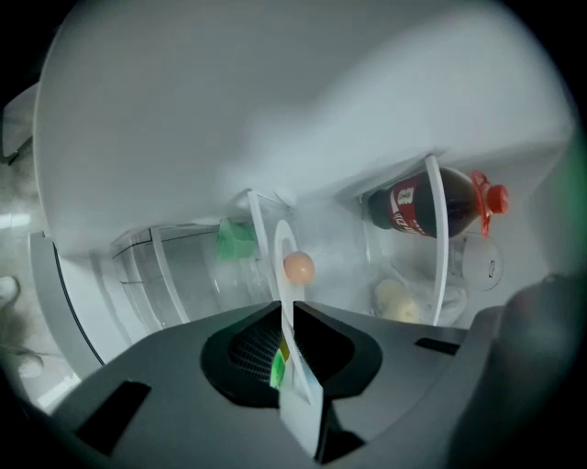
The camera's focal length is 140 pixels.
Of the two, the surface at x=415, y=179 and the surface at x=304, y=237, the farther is the surface at x=304, y=237.
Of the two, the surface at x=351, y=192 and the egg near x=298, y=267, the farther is the surface at x=351, y=192.
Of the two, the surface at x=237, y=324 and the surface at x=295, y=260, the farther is the surface at x=295, y=260.
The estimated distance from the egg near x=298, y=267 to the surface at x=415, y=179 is 20.3 cm.
